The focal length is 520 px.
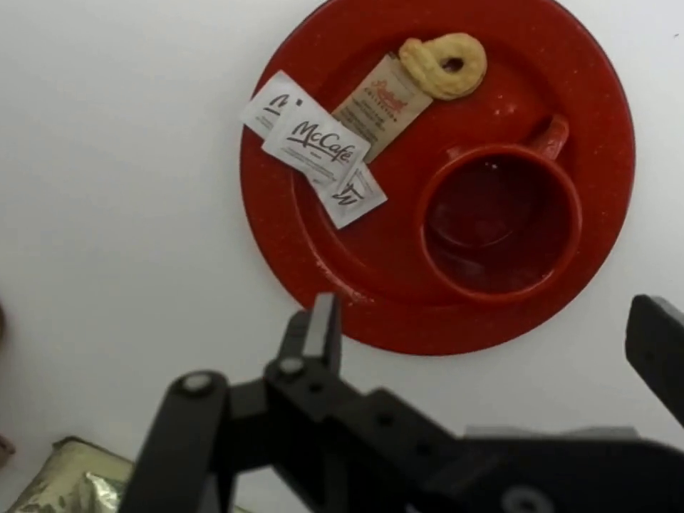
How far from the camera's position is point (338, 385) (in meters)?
0.11

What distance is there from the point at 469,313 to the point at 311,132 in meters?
0.17

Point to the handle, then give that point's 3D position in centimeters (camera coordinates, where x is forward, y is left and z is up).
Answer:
(553, 135), at (28.9, -12.0, 6.9)

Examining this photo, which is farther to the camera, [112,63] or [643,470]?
[112,63]

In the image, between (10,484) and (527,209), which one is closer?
(527,209)

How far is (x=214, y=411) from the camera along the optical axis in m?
0.10

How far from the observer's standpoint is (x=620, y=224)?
0.34 m

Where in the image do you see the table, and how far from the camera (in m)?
[105,213], 0.408 m

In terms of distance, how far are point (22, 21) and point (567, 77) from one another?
0.36 meters

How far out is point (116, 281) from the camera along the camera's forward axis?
1.393 feet

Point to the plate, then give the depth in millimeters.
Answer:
[269,234], 383 millimeters

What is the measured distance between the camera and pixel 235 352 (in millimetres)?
430

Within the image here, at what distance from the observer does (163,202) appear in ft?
1.31

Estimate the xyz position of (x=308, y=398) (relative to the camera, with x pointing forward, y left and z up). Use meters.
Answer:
(0.105, 0.006, -0.028)

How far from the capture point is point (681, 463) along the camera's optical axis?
0.283ft

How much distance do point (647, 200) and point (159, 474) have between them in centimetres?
36.7

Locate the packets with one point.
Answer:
(317, 142)

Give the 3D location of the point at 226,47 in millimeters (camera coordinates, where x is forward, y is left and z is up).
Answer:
(359, 77, 140)

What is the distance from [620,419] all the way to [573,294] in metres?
0.12

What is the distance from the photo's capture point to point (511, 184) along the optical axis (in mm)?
357

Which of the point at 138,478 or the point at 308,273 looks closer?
the point at 138,478
